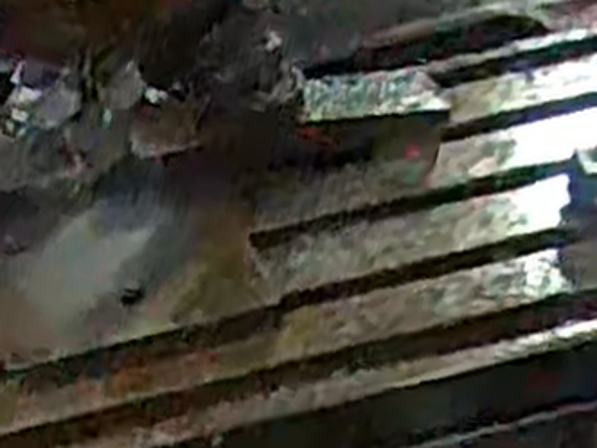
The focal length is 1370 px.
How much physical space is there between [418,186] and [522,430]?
14.4cm

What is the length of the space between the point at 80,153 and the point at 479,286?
0.206 metres

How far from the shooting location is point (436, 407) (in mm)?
638

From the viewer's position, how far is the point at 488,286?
0.670 metres

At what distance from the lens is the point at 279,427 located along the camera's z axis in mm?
615

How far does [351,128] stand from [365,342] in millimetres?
127

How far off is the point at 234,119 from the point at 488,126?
146 millimetres

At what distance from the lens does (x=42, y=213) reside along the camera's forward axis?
26.45 inches

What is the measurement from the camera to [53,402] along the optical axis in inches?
24.23

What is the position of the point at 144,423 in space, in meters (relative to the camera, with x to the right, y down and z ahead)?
(-0.069, 0.090, 0.611)

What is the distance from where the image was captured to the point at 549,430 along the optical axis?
67.8cm

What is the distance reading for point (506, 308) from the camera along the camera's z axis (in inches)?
26.09

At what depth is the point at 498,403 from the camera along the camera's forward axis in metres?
0.652

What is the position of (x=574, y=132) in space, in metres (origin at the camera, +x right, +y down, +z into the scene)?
(0.148, -0.048, 0.775)

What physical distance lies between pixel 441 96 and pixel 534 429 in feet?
0.623

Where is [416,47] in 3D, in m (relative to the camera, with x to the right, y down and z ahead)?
(0.065, -0.099, 0.807)

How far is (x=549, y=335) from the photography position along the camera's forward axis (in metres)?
0.643
